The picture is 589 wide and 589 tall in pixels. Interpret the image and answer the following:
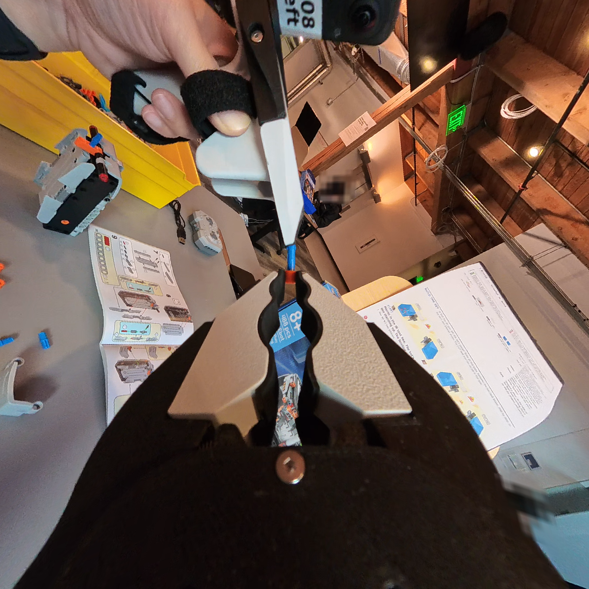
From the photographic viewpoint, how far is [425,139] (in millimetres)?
4876

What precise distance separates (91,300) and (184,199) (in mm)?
383

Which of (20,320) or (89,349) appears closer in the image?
(20,320)

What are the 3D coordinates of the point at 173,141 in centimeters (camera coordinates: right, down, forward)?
(-9.3, -11.7, 18.9)

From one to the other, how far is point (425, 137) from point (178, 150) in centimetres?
590.7

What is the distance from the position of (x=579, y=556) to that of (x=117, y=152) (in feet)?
17.27

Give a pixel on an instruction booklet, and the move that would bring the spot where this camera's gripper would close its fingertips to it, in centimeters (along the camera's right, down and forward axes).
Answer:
[137, 286], offset (-22.0, 0.3, 19.6)

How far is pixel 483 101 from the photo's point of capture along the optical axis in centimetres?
339.8

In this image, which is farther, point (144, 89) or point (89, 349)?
point (89, 349)

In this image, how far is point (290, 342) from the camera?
38.9cm

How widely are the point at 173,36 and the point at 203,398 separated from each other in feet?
0.57

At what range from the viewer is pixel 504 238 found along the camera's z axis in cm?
370.6

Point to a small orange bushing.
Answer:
[289, 276]

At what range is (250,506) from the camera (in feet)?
0.15

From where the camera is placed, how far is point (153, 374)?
0.247 ft

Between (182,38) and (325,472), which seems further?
(182,38)

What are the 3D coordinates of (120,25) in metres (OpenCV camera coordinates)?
(-0.090, -0.139, 0.127)

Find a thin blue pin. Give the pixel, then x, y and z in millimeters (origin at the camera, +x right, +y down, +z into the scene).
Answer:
[290,257], at (-2, -23, 152)

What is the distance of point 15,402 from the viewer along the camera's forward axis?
0.613 ft

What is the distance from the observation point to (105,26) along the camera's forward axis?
0.428 ft
